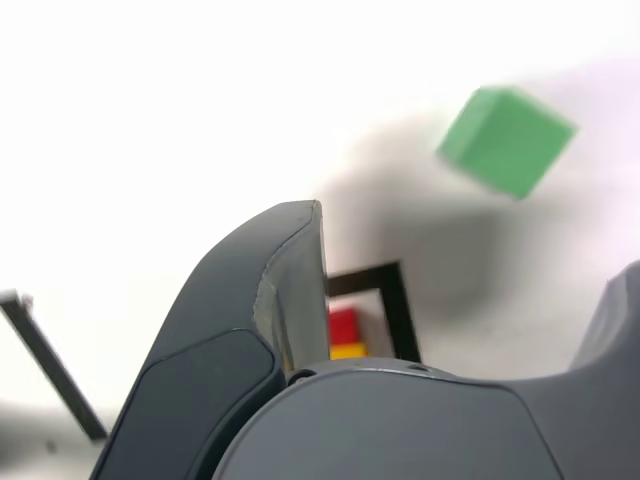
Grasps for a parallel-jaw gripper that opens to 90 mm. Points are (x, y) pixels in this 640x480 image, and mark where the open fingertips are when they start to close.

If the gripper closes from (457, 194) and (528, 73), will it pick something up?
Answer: Yes

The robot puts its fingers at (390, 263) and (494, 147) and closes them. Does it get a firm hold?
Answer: No

